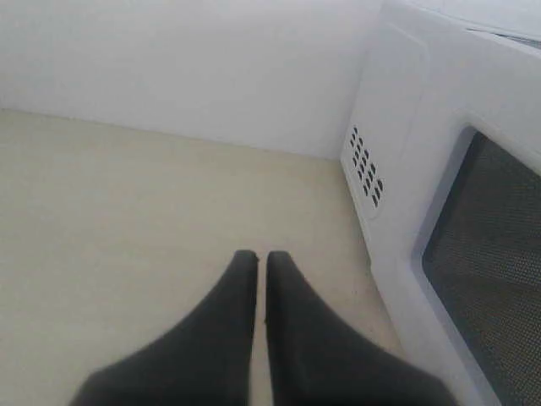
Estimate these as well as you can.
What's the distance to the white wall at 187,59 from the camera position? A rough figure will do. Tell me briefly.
The estimated depth of the white wall at 187,59 from the camera is 24 in.
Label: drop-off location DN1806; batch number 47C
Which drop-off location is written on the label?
Location DN1806
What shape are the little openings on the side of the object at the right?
They are small slanted slots with rounded ends.
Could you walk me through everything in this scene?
A mostly empty, pale beige surface stretches back to a plain white wall. On the right is a bulky white object with a group of vent slots and a dark mesh-like panel set into it. Two dark, blurry gripper fingers reach in from the bottom edge.
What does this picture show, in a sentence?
A robot gripper's dark fingers point over a bare beige surface beside a white vented appliance-like object, with a white wall behind.
